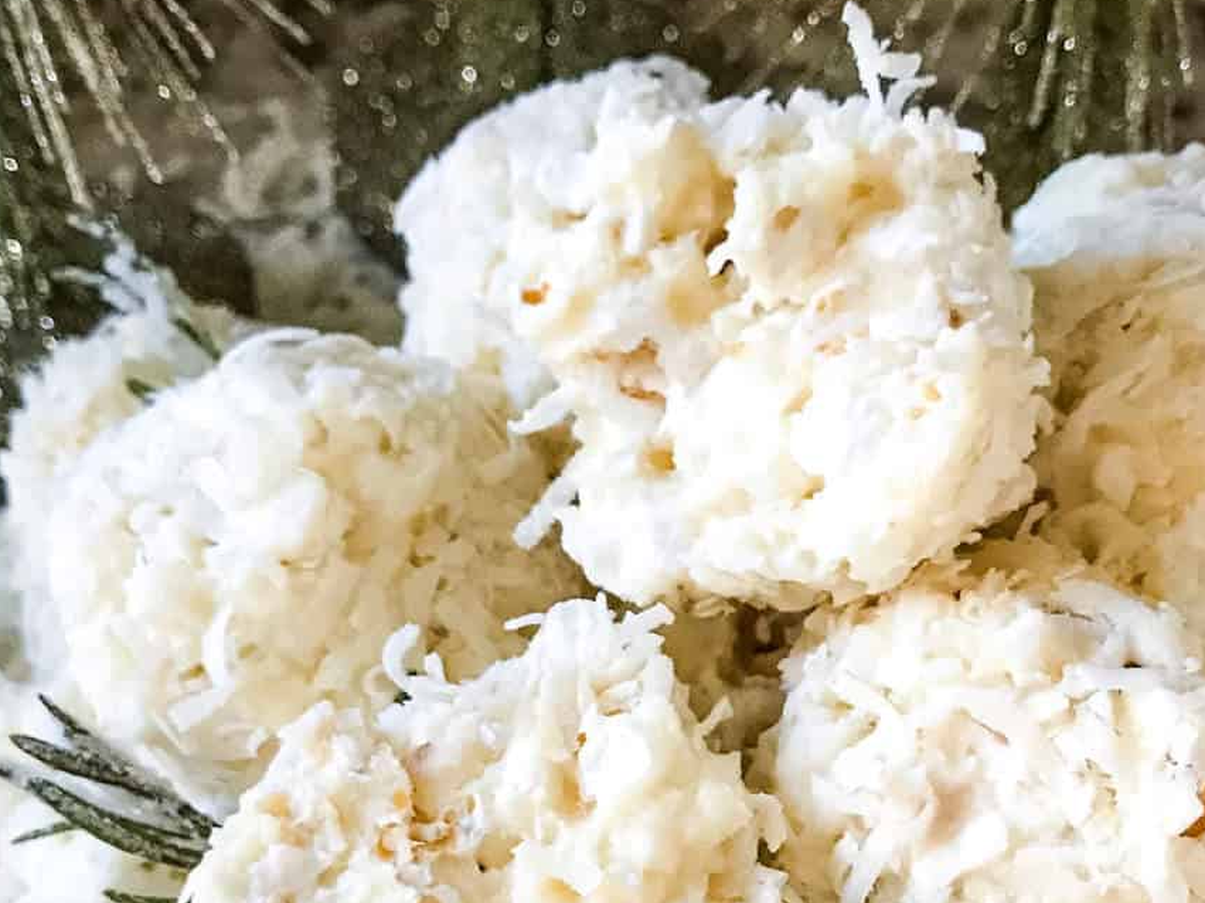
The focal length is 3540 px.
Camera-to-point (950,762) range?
26.8 centimeters or so.
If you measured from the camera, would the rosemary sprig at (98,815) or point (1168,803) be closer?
I'd say point (1168,803).
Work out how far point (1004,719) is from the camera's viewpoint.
Maybe 26.5 centimeters.
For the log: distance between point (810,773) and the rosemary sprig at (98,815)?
roughly 6.5 centimeters
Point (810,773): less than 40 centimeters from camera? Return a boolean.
true
